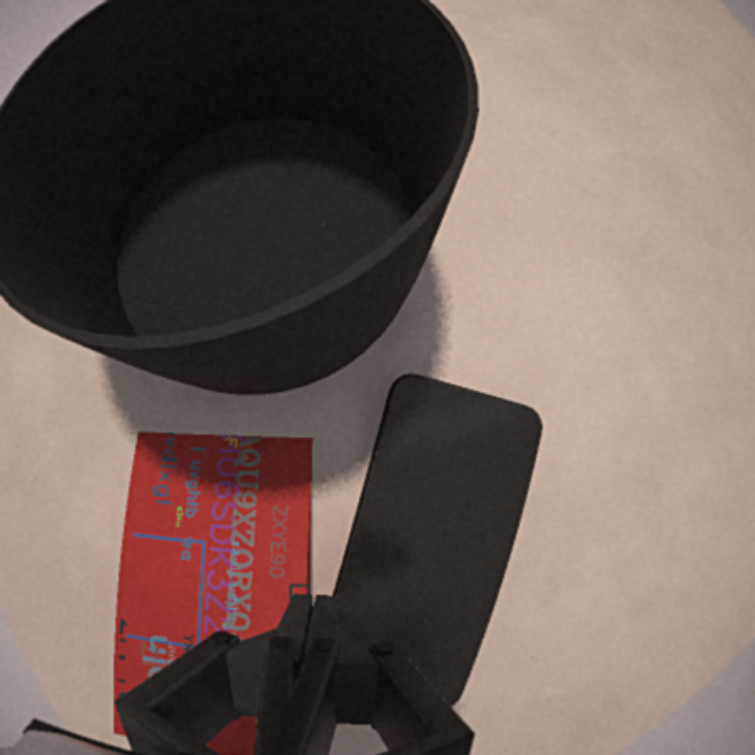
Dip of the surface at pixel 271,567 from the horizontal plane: 17°
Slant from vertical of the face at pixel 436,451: 90°
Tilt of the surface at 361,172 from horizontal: 0°
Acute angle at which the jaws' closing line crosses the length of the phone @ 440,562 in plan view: 76°
